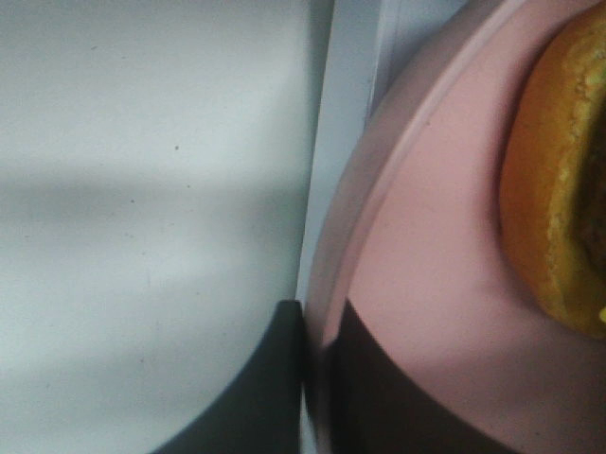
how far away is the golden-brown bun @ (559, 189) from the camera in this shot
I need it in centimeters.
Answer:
The camera is 11.7 centimeters from the golden-brown bun @ (559, 189).
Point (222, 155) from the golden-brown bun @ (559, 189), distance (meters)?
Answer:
roughly 0.120 meters
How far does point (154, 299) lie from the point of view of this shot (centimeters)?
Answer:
Roughly 18.3 centimeters from the viewpoint.
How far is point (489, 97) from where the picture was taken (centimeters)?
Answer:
Looks like 11.9 centimeters.
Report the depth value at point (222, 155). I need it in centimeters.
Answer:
18.9 centimeters.
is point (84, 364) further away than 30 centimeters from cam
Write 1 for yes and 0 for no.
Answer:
0
